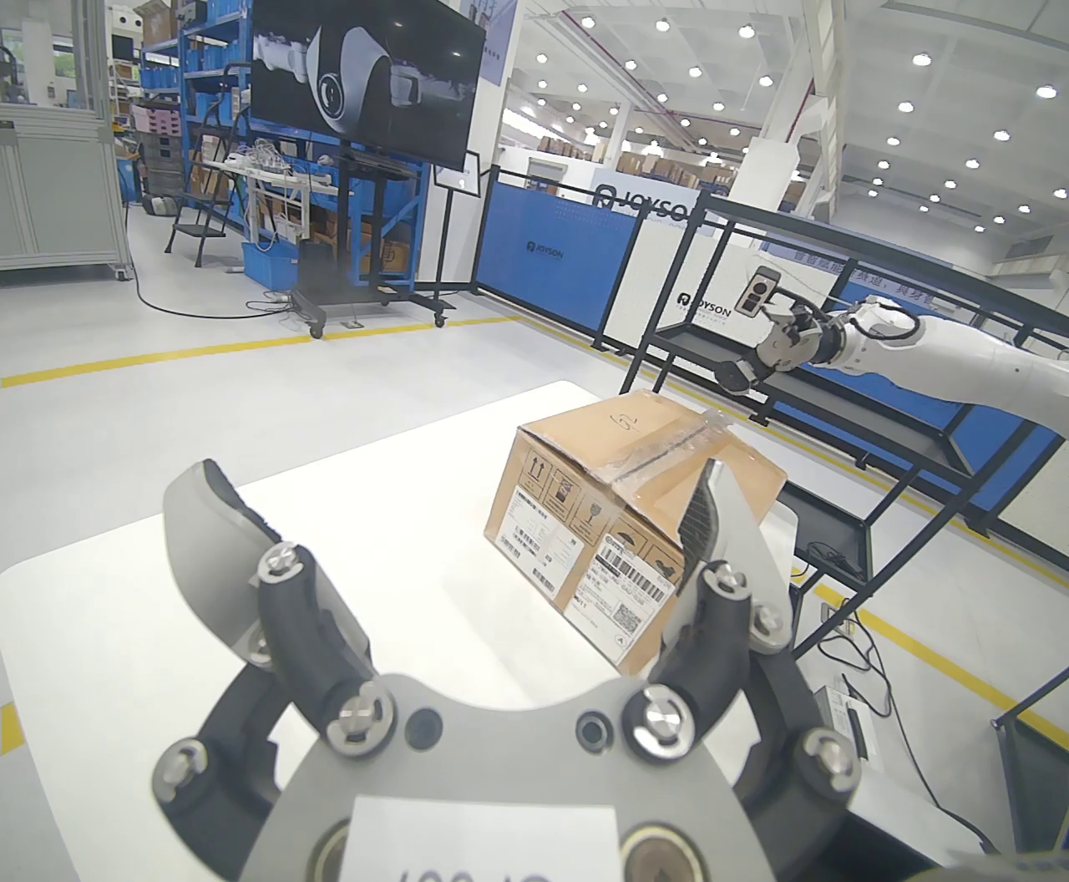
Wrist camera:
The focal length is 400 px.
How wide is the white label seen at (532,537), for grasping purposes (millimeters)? 98 millimeters
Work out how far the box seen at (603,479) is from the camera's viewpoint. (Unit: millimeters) 374 millimeters
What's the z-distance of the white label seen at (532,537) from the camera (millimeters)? 451 millimeters
